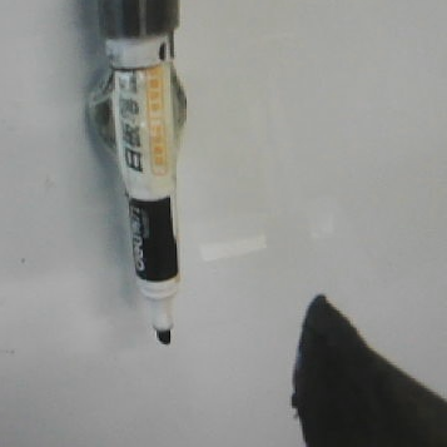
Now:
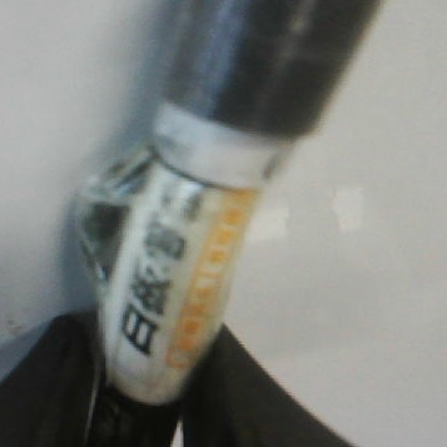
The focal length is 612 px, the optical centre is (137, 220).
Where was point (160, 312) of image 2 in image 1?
[139, 145]
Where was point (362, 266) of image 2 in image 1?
[264, 151]
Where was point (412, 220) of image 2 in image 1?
[290, 121]
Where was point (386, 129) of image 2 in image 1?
[267, 61]
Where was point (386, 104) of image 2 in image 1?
[265, 46]
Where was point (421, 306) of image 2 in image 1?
[305, 182]
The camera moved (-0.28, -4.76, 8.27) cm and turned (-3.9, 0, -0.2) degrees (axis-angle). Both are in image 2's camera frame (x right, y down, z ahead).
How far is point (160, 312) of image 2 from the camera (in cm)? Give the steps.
Same point in image 1: (139, 145)
Lens distortion: small
Without the rotation = (139, 145) rotated by (3.9, 0, 0.2) degrees = (139, 102)
Shift in y = 102 - 312 = -210 px
Pixels from centre = 102 - 220 = -118 px
Depth = (focal length × move down - pixels from centre × move ahead) / shift = (612 × (-4.76) - (-118) × 8.27) / (-210) = (-2913.12 - (-975.86)) / (-210) = -1937.26 / (-210) = 9.2 cm
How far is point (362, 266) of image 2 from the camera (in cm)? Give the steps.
Same point in image 1: (264, 151)
Lens distortion: small
Without the rotation = (264, 151) rotated by (3.9, 0, 0.2) degrees = (266, 109)
Shift in y = 109 - 266 = -157 px
Pixels from centre = 109 - 220 = -111 px
Depth = (focal length × move down - pixels from centre × move ahead) / shift = (612 × (-4.76) - (-111) × 8.27) / (-157) = (-2913.12 - (-917.97)) / (-157) = -1995.15 / (-157) = 12.7 cm
